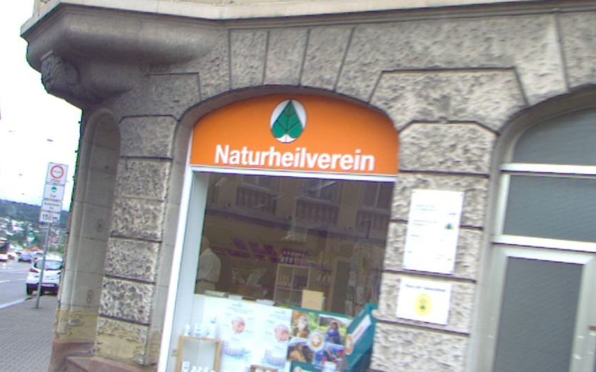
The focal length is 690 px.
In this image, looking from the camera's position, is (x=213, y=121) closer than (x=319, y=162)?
No

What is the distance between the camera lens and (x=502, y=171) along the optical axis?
5.24 meters

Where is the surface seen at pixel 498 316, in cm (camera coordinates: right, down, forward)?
(155, 96, 513)

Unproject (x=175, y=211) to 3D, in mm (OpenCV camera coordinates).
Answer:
(-1178, 246, 6759)

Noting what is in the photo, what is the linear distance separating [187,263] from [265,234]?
14.6 m

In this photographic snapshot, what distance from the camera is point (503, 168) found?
5.24 meters

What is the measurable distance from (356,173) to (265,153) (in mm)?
977

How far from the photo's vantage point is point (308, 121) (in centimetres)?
625

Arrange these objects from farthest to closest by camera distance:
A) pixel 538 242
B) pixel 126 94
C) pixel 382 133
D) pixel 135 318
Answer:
pixel 126 94 > pixel 135 318 > pixel 382 133 > pixel 538 242

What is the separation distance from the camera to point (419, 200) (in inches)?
209

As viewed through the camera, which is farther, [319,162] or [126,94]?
[126,94]

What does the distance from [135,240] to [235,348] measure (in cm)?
142

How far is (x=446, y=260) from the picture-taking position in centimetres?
509

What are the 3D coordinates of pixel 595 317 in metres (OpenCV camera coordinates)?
(2.16, 0.91, 4.78)

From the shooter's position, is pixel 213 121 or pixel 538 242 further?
pixel 213 121

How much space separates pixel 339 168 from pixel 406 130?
31.4 inches

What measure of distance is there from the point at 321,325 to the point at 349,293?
3.24 metres

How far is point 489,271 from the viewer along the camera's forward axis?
16.9 ft

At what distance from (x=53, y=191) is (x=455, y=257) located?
58.0ft

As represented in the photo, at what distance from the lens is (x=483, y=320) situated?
5.13m

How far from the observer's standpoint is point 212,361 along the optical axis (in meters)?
7.03

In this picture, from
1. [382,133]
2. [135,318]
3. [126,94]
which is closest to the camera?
[382,133]

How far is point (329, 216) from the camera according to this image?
50.9 feet
